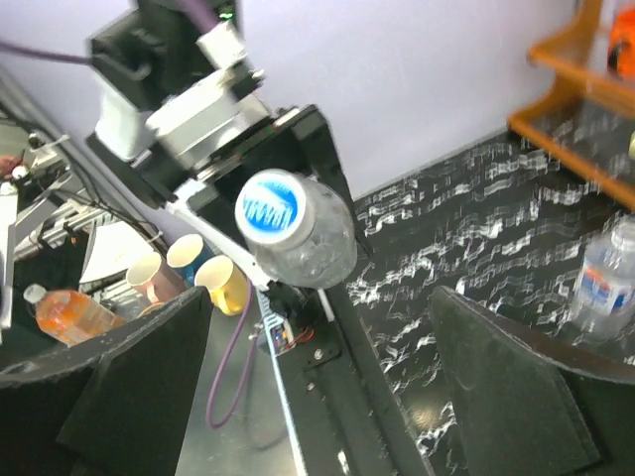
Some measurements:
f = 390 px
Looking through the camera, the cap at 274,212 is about 0.160 m away.
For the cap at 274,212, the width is 0.033 m.
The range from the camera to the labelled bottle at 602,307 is 0.485 m.
